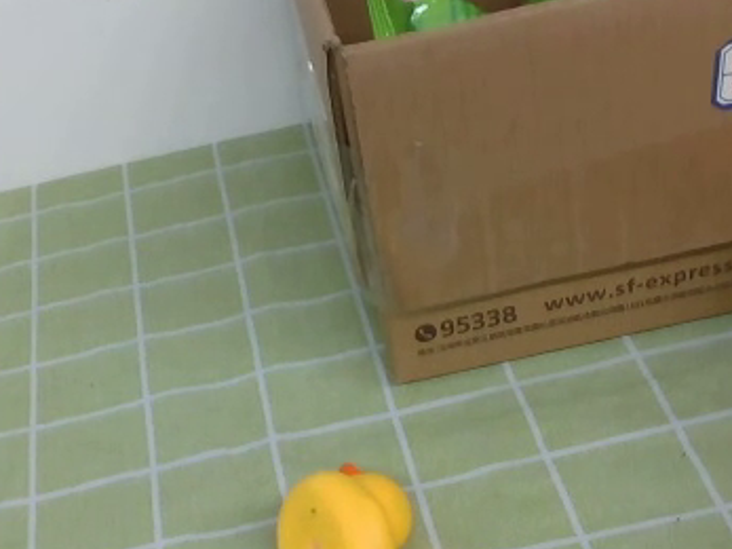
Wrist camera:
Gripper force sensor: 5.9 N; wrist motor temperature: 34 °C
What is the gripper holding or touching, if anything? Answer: Nothing that can be seen; no gripper is in view.
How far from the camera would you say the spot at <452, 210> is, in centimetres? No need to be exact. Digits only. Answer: 45
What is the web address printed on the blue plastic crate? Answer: The container is a brown cardboard box, not a blue plastic crate, and the visible part of its address reads www.sf-express.
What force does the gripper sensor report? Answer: The gripper force sensor reports 5.9 N.
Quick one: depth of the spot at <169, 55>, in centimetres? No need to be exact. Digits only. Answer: 62
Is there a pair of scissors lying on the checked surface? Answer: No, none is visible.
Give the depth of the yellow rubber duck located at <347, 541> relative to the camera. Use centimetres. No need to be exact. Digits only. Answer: 41
